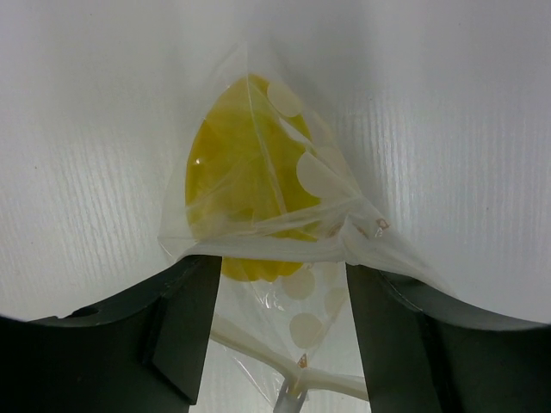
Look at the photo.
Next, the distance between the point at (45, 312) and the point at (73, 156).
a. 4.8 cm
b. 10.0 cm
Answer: b.
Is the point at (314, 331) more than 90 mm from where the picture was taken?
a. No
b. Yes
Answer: b.
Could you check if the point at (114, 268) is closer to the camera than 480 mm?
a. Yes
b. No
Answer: a.
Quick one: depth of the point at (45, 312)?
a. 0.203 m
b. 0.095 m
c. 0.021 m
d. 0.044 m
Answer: a.
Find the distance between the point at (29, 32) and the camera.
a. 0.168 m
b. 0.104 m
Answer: a.
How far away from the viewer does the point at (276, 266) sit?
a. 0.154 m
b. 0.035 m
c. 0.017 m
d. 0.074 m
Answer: a.
